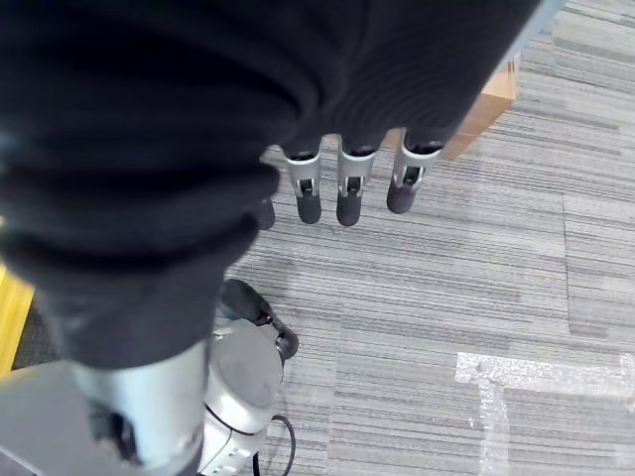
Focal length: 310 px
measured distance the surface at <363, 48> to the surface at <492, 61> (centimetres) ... 4
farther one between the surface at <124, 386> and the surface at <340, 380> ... surface at <340, 380>
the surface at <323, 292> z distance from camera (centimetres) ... 61
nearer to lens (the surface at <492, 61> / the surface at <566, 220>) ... surface at <492, 61>
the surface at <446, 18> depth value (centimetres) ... 6
